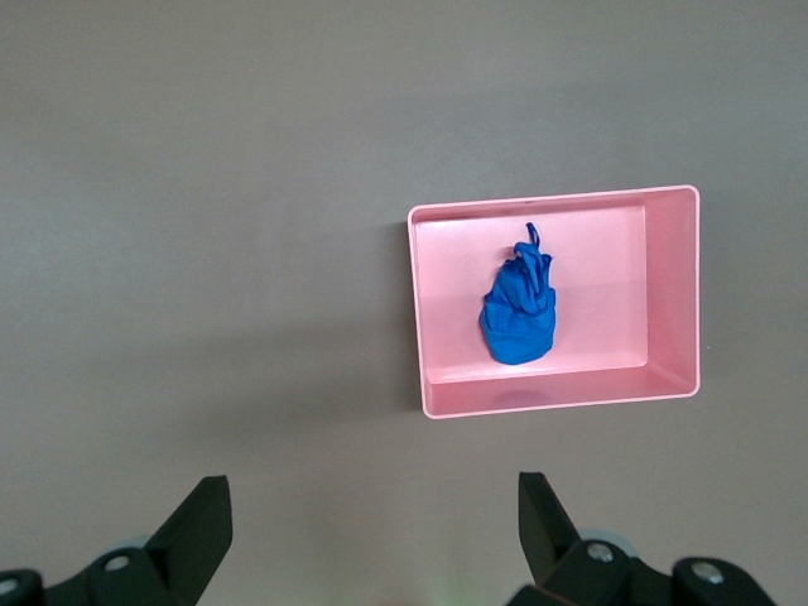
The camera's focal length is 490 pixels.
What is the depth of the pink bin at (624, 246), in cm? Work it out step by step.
Real size ≈ 33.4 cm
Edge pixels: (415, 313), (697, 290)
Size in the image = √((697 - 415)² + (313 - 290)²) = 283 px
Distance = focal length × real size / size in the image = 490 × 33.4 / 283 = 57.8 cm
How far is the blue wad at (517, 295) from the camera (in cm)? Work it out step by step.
Real size ≈ 15.6 cm
Edge pixels: (517, 243), (517, 364)
Size in the image = 364 - 243 = 121 px
Distance = focal length × real size / size in the image = 490 × 15.6 / 121 = 63.2 cm
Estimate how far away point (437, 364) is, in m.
0.650
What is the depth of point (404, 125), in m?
0.606
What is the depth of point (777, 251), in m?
0.635
